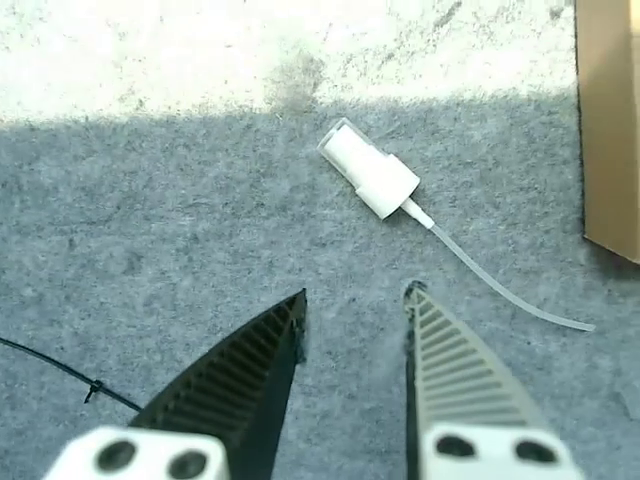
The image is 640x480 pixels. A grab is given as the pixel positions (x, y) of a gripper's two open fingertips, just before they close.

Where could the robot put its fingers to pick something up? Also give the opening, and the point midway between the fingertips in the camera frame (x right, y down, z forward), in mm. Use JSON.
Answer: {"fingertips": [[323, 240], [426, 101]], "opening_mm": 72, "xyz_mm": [23, -28, 191]}

